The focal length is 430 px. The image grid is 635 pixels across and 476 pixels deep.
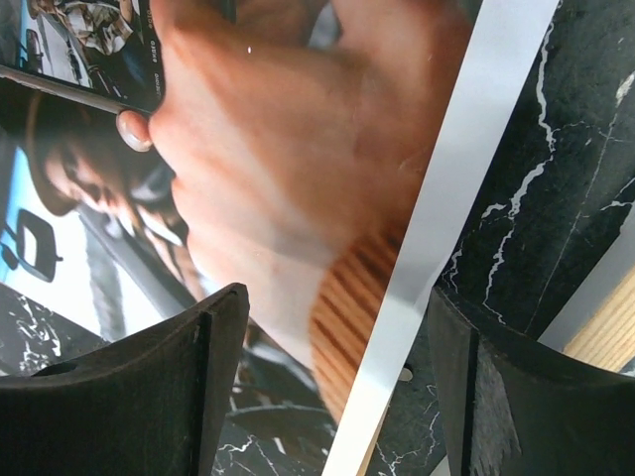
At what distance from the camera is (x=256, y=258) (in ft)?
0.59

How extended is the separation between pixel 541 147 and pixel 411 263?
5.5cm

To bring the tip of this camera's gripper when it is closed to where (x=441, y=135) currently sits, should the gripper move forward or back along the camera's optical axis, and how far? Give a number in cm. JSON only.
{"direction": "back", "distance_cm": 2.9}

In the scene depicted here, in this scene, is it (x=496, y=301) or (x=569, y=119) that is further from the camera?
(x=496, y=301)

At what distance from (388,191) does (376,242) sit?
20 millimetres

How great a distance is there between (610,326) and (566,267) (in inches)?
0.90

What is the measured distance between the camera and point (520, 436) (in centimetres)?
6.5

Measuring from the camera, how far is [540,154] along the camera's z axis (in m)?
0.11

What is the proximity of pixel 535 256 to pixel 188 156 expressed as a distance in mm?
130

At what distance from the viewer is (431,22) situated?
0.352ft

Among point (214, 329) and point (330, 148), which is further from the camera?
point (330, 148)

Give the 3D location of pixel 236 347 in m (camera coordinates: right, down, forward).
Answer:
(-0.025, 0.035, 0.138)

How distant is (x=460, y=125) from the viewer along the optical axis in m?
0.12

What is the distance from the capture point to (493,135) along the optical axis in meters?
0.11

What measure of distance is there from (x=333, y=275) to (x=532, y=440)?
10.8 cm

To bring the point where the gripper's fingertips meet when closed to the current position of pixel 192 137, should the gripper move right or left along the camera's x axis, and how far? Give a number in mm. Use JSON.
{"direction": "left", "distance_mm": 52}

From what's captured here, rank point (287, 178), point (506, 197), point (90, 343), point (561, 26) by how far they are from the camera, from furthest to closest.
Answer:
point (90, 343) > point (287, 178) > point (506, 197) > point (561, 26)

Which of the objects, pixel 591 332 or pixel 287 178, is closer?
pixel 591 332

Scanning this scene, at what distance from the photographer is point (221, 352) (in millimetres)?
122

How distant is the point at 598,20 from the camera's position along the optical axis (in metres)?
0.09

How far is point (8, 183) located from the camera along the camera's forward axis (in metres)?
0.25

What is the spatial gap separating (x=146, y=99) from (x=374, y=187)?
0.10 m

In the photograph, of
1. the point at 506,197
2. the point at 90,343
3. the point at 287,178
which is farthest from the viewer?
the point at 90,343

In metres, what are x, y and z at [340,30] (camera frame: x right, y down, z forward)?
(0.007, -0.058, 0.120)

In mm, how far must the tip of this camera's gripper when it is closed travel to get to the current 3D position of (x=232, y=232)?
55

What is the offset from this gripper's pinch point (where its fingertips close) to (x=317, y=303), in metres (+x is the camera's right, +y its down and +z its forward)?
(-0.006, 0.008, 0.026)

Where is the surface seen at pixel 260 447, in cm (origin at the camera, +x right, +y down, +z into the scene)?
(-3.4, 12.6, 26.1)
